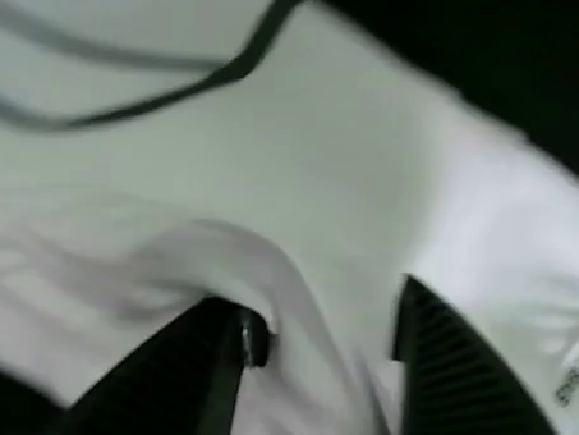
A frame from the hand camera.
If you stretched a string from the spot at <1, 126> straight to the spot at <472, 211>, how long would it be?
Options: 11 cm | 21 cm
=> 11 cm
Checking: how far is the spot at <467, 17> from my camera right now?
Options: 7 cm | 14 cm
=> 14 cm
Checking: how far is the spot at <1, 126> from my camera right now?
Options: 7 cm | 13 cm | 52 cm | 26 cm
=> 13 cm
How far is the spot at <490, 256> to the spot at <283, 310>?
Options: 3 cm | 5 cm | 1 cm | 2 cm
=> 5 cm
